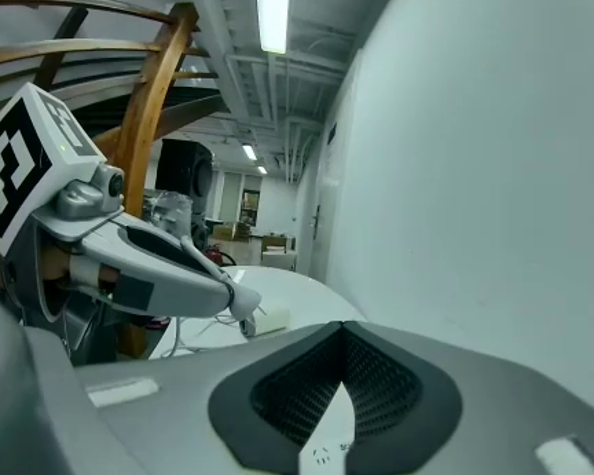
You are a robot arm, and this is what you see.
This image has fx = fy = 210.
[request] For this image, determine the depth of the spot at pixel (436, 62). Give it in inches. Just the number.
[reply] 12
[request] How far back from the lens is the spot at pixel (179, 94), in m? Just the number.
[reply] 2.51
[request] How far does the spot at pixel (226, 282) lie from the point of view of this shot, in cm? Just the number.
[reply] 15
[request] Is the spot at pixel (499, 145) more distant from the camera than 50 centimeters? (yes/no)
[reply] No
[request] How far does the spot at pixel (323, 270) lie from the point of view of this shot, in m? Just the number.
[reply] 1.32
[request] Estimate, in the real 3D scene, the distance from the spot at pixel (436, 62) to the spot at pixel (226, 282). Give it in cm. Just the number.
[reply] 57
